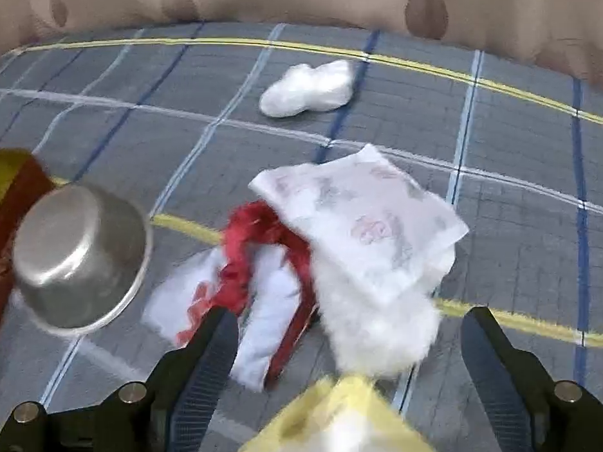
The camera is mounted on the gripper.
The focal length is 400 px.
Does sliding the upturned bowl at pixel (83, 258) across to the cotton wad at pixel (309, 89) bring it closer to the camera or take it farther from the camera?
farther
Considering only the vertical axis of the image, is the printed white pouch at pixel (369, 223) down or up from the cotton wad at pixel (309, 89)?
down
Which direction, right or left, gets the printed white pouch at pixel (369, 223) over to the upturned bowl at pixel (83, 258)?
left
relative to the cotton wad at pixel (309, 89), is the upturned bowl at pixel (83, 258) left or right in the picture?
left
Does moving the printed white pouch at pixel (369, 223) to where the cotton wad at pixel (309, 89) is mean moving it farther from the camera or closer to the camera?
farther
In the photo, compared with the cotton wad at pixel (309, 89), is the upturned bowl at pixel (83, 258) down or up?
down
